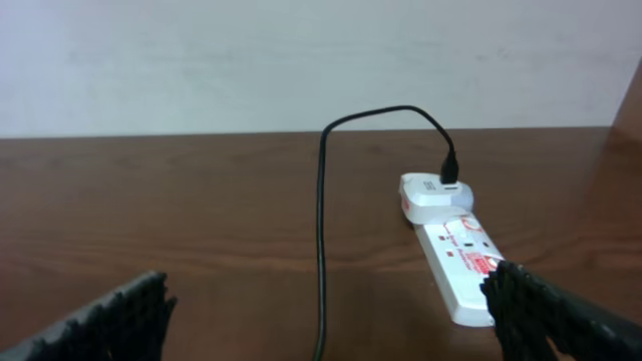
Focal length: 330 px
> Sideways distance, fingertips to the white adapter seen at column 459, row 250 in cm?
It comes to 13.2cm to the right.
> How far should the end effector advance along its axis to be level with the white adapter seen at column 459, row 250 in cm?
About 17.8cm.
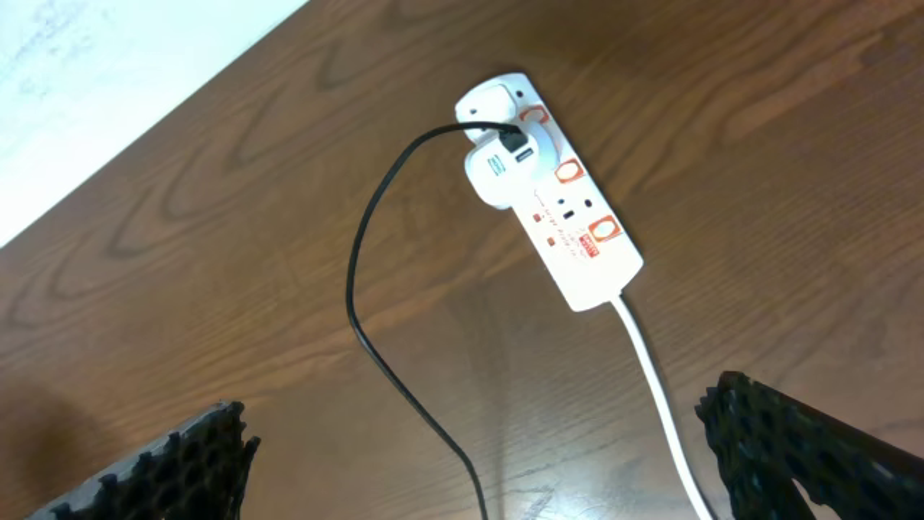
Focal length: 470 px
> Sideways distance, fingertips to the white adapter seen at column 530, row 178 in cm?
It comes to 5.3cm to the right.
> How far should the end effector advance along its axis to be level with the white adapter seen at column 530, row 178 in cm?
About 27.2cm.
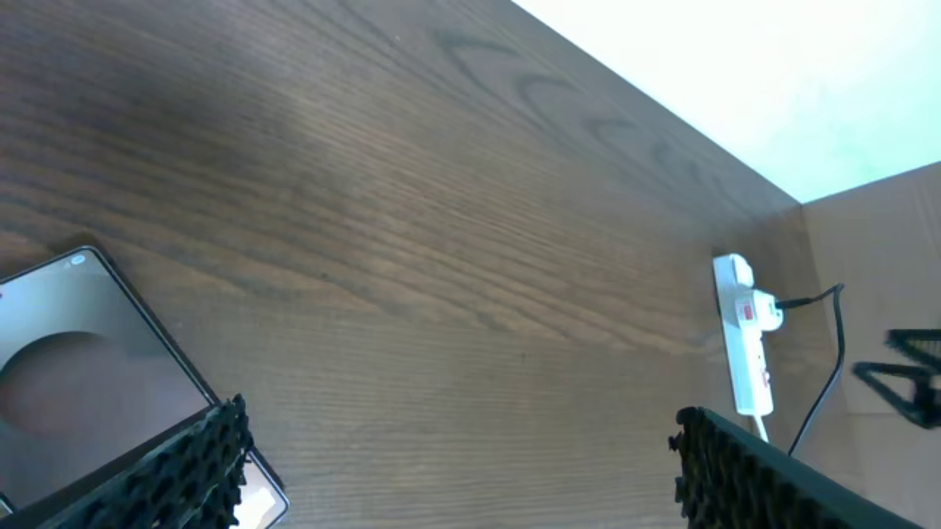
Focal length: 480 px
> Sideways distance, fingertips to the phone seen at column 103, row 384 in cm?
It comes to 16.3cm to the left.
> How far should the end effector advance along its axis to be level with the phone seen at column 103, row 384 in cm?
About 9.3cm.
